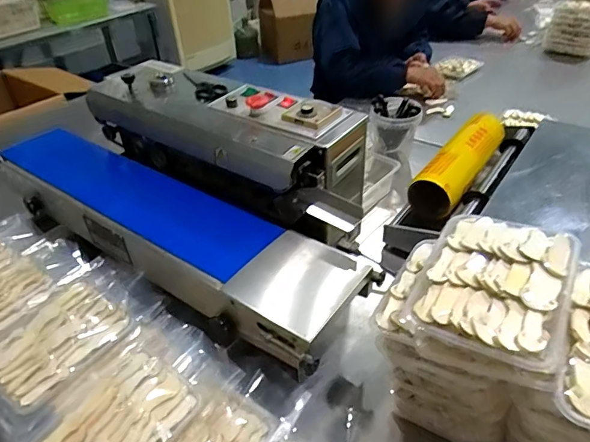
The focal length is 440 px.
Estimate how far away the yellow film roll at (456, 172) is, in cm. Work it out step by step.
Endpoints: (494, 114), (416, 214)
Actual size ≈ 26.6 cm
Apparent size = √((494 − 416)² + (214 − 114)²) = 127 px
Distance from the camera = focal length × actual size / apparent size = 440 × 26.6 / 127 = 92.2 cm
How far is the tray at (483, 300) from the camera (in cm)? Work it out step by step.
Endpoints: (415, 280), (568, 313)
Actual size ≈ 16.1 cm
Apparent size = √((568 − 415)² + (313 − 280)²) = 157 px
Distance from the camera = focal length × actual size / apparent size = 440 × 16.1 / 157 = 45.1 cm
